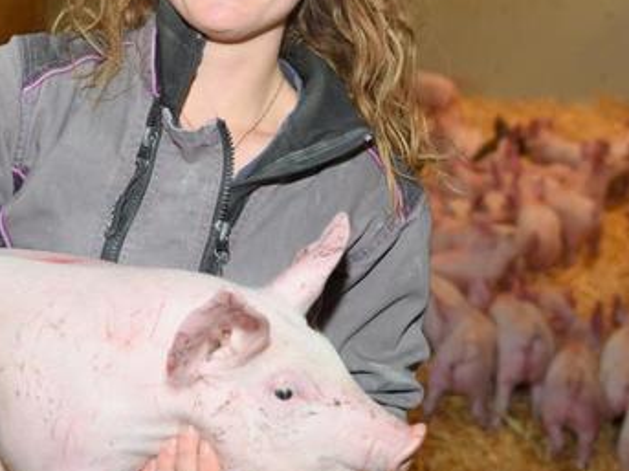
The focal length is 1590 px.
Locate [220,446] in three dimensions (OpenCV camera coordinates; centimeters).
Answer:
(-9, 21, 158)

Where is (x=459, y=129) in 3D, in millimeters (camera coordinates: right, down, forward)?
(713, -525, 7882)

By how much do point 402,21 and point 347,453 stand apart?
2.30ft

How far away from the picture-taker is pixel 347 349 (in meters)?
1.98

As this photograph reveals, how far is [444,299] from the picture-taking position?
529cm

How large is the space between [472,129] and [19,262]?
6.54m

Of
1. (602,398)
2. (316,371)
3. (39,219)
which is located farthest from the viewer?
(602,398)

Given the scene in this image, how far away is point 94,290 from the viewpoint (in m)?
1.64

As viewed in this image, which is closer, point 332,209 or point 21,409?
point 21,409

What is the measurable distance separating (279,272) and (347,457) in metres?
0.38

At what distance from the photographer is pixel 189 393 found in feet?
5.14

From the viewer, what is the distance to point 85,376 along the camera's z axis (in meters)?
1.59

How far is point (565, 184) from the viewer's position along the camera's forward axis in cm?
698

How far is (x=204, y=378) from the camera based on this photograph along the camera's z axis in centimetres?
156

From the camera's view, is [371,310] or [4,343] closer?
[4,343]

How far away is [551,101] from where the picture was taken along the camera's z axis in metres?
9.06

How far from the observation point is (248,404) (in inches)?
61.5

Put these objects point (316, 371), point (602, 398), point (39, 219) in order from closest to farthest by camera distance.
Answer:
point (316, 371) → point (39, 219) → point (602, 398)

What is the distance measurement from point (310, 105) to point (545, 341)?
3.18 meters

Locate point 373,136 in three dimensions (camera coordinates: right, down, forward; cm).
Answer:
(7, -12, 197)

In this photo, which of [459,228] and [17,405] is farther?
[459,228]

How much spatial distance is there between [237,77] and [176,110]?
9 centimetres

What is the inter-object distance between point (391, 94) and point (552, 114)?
6800 millimetres
